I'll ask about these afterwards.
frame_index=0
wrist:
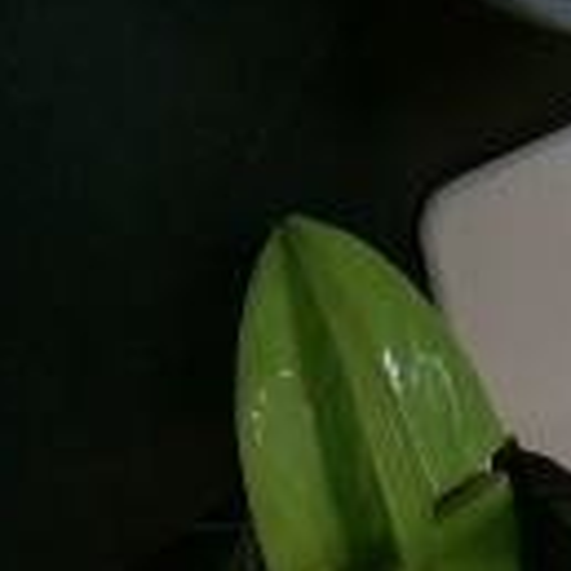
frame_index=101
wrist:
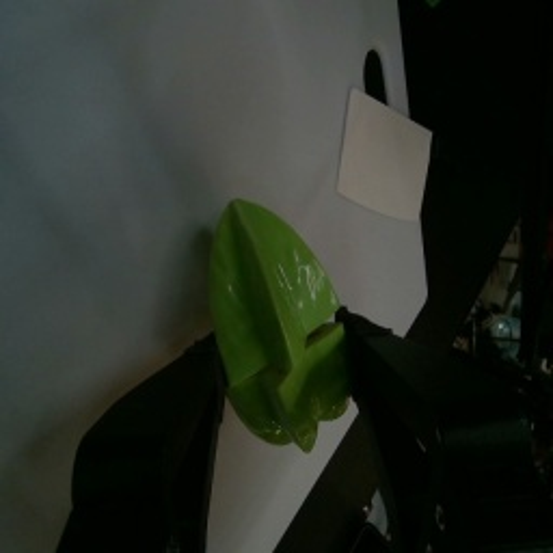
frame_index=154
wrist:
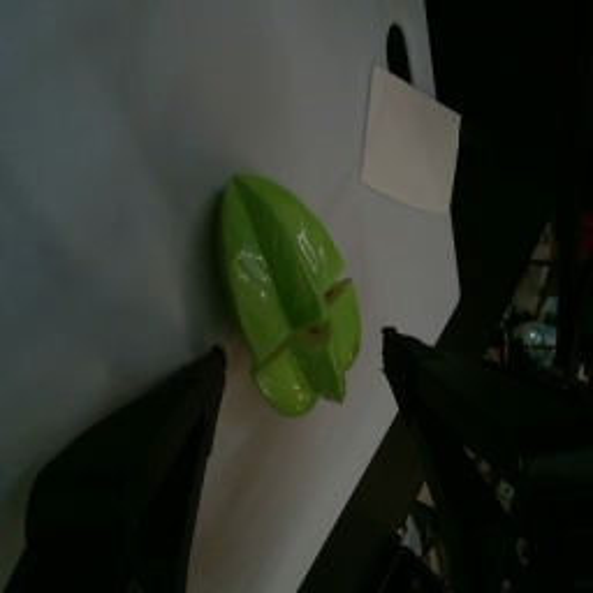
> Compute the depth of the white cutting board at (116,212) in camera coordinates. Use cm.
10.9 cm
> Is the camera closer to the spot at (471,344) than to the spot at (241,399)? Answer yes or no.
no
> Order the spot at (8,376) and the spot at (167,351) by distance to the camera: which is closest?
the spot at (8,376)
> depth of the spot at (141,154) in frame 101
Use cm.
11.6 cm
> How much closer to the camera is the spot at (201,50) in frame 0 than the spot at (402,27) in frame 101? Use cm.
4.6 cm
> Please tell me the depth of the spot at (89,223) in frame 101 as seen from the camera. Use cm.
10.9 cm
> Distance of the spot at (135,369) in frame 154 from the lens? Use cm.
11.8 cm
